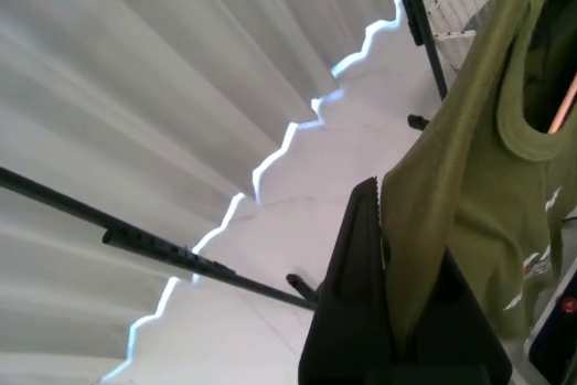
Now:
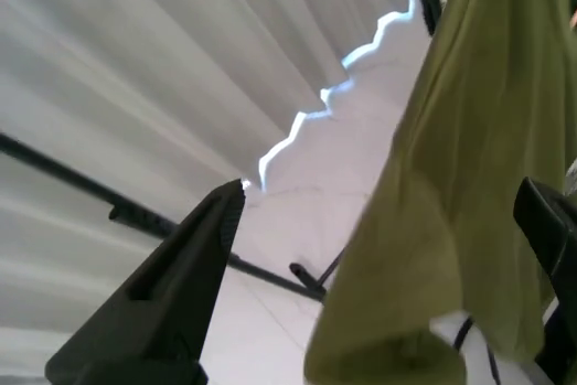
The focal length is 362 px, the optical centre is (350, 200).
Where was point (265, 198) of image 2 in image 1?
[259, 209]
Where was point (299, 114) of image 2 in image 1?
[291, 124]
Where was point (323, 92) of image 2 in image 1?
[314, 101]
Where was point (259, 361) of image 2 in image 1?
[260, 374]
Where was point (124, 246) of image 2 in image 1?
[119, 264]
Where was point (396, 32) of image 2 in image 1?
[384, 40]
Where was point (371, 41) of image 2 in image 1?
[359, 49]
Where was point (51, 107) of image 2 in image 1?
[41, 129]
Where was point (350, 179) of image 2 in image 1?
[344, 188]
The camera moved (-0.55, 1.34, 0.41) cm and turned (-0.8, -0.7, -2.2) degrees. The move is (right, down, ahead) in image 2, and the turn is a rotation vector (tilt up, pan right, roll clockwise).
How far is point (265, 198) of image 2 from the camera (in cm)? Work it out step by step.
Match in image 1: (259, 209)
Lens distortion: small
Without the rotation = (259, 209) rotated by (0.8, 0.7, 2.2) degrees = (264, 201)
Disparity in y = 201 − 198 = 3 px, too small to triangulate
Depth by eye ≈ 146.7 cm
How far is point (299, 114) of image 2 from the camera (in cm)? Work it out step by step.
Match in image 1: (291, 124)
Lens distortion: small
Without the rotation = (291, 124) rotated by (0.8, 0.7, 2.2) degrees = (298, 117)
Disparity in y = 117 − 114 = 3 px, too small to triangulate
Depth by eye ≈ 155.1 cm
